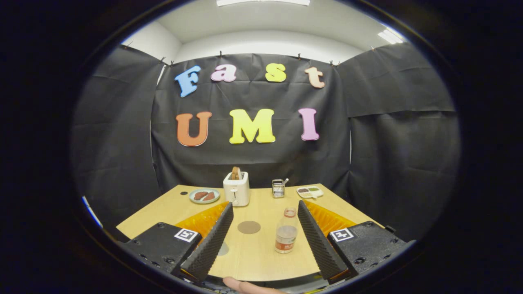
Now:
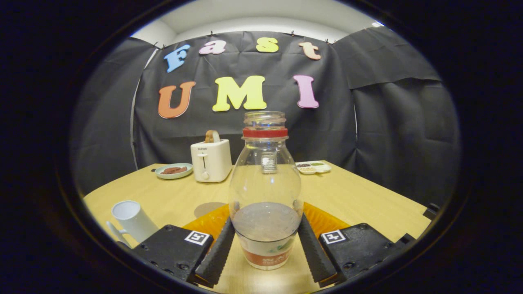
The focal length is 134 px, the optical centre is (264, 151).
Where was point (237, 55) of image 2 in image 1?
[248, 84]
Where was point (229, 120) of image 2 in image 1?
[243, 151]
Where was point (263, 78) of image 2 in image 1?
[272, 112]
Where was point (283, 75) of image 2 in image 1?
[290, 107]
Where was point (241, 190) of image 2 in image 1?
[281, 227]
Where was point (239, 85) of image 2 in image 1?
[252, 119]
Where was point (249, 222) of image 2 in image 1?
[283, 235]
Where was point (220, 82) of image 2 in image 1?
[234, 115]
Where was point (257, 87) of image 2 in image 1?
[267, 121]
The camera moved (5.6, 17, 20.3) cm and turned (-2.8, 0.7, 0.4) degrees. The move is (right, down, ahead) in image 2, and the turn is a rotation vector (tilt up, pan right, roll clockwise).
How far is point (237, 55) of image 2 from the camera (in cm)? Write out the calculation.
In image 1: (248, 84)
Lens distortion: too large to triangulate
Depth ≈ 75.6 cm
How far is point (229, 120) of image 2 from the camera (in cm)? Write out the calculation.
In image 1: (243, 151)
Lens distortion: too large to triangulate
Depth ≈ 77.3 cm
